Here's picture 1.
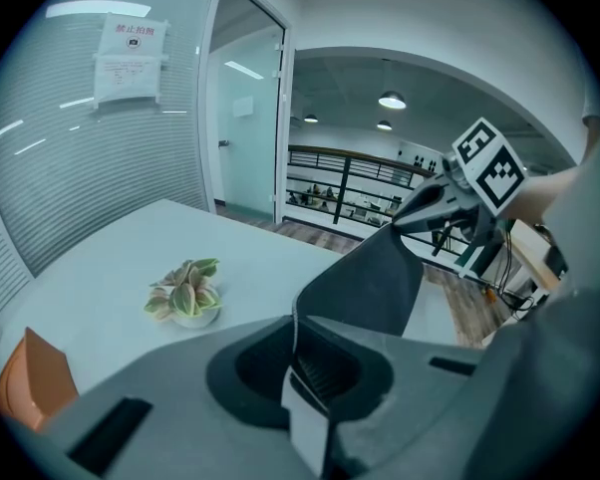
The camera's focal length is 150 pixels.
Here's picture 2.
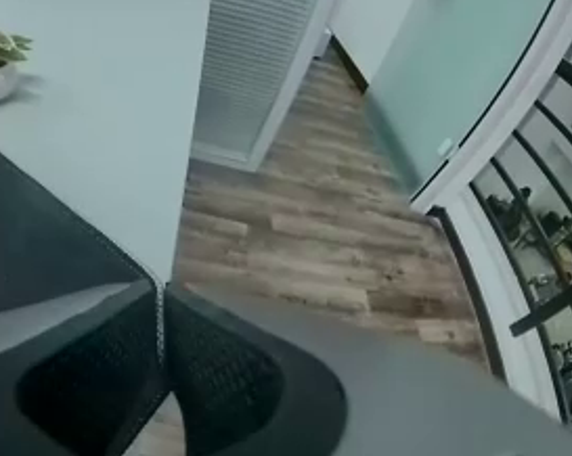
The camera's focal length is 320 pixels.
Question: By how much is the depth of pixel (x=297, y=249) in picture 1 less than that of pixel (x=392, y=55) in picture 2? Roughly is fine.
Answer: 1586mm

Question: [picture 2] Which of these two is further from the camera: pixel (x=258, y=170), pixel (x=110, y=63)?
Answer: pixel (x=258, y=170)

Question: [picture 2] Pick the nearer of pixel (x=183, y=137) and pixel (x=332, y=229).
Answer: pixel (x=183, y=137)

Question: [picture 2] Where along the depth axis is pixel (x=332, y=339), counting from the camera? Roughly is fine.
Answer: 81mm

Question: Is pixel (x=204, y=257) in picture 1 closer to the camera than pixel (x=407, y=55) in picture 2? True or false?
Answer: true

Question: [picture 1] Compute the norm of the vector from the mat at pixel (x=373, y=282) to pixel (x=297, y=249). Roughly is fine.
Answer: 173mm

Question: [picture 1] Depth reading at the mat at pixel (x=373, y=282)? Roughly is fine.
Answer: 166mm

